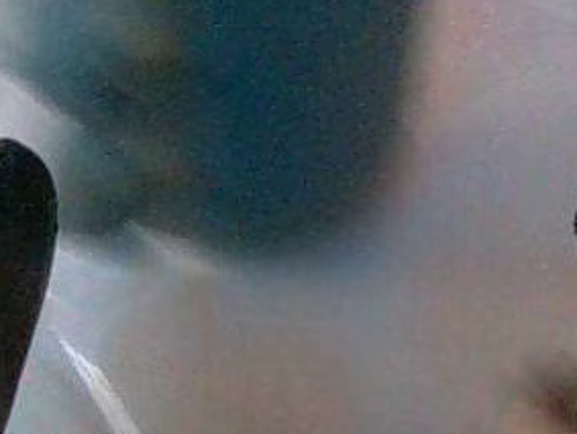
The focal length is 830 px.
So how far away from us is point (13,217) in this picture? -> roughly 3.5 in
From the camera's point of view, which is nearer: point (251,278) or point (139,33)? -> point (139,33)
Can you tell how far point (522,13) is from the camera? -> roughly 11.2 in
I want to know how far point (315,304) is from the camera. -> roughly 6.6 in
